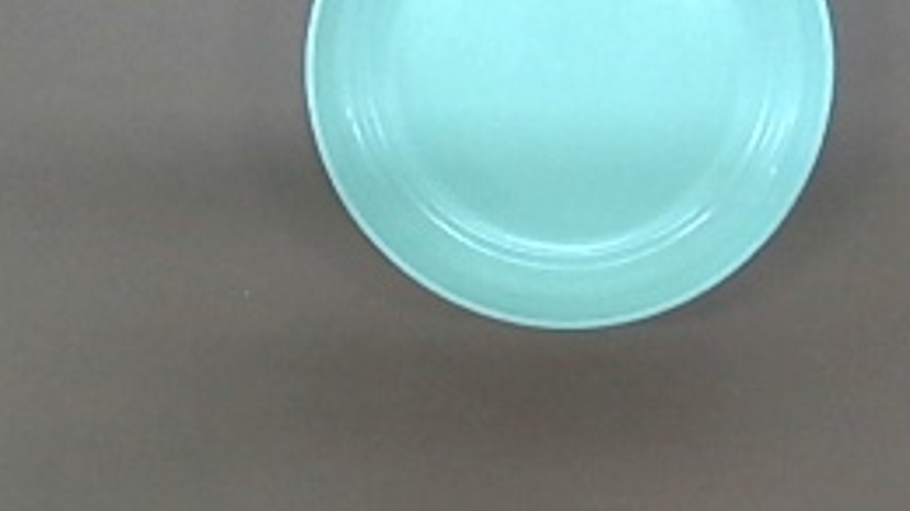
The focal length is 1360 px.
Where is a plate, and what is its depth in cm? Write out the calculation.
Position in the image: (572, 33)
Opposite edges: (306, 66), (831, 66)
Span in pixels = 831 - 306 = 525 px
Actual span ~ 19.8 cm
Depth = focal length * actual span / span in pixels = 1360 * 19.8 / 525 = 51.3 cm
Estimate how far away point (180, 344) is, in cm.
55.1
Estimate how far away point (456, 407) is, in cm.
55.4
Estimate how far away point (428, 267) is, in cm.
52.5
